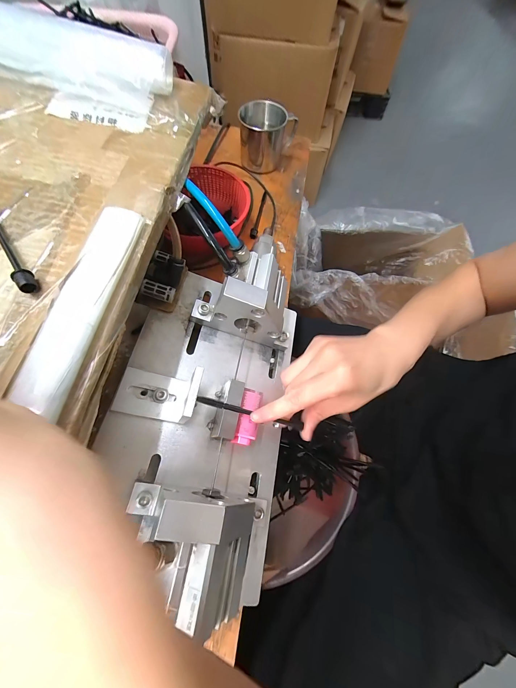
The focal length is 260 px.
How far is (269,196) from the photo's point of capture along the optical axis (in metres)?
0.412

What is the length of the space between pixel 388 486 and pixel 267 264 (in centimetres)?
36.0

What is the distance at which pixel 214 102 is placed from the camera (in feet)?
0.909

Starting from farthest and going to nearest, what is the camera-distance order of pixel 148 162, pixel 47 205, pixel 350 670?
pixel 350 670 > pixel 148 162 > pixel 47 205

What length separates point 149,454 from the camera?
0.212 m

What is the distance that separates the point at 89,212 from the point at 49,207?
29mm

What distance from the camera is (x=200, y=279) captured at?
0.285 metres

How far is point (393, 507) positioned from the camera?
0.356 metres

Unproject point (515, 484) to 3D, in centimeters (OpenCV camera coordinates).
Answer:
(19.8, 10.7, 19.7)

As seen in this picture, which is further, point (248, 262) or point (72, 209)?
point (248, 262)

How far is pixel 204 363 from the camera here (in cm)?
25.4

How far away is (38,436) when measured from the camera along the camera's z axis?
74 mm

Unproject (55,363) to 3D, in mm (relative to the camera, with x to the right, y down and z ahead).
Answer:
(-107, 10, 136)

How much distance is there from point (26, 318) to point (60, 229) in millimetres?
70

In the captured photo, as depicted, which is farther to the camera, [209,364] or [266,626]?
[266,626]

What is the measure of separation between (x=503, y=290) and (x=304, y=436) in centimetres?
25.3

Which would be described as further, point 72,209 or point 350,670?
point 350,670

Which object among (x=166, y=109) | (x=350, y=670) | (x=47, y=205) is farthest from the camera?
(x=350, y=670)

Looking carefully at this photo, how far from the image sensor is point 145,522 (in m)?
0.194

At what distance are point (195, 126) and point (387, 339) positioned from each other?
26.5 centimetres

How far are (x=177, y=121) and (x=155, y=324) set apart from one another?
0.187 m

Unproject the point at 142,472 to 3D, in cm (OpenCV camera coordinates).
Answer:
(-9.2, 10.2, 20.5)

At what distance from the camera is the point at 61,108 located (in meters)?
0.225
